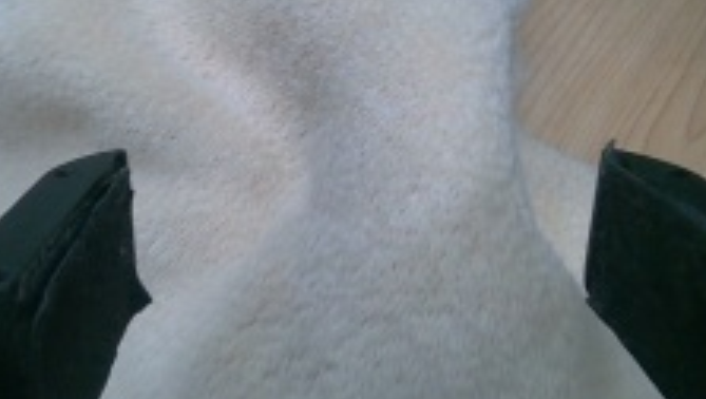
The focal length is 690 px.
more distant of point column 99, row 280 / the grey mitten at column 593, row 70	no grey mitten visible
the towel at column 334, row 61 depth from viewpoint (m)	0.15
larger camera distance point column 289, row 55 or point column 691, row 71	point column 691, row 71
